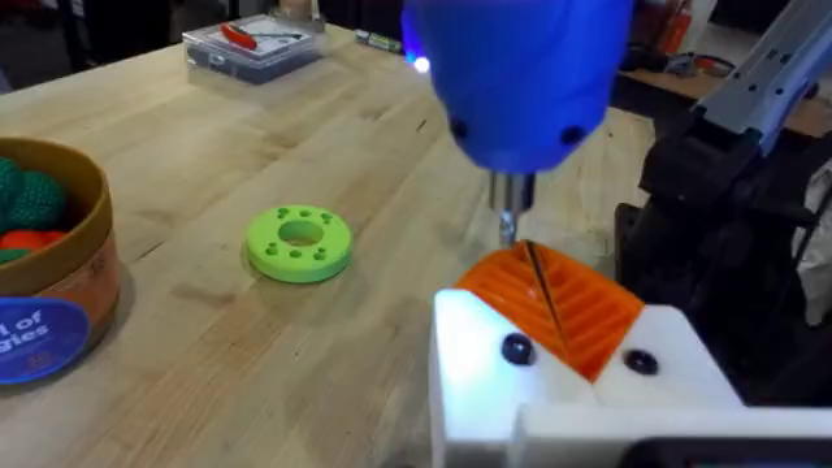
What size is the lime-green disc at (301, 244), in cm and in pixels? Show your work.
Physical size ≈ 8.4 cm
Endpoints: (246, 244), (350, 244)
Size in the image = 350 - 246 = 104 px
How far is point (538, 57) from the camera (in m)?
0.086
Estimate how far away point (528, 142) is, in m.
0.097
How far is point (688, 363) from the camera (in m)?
0.107
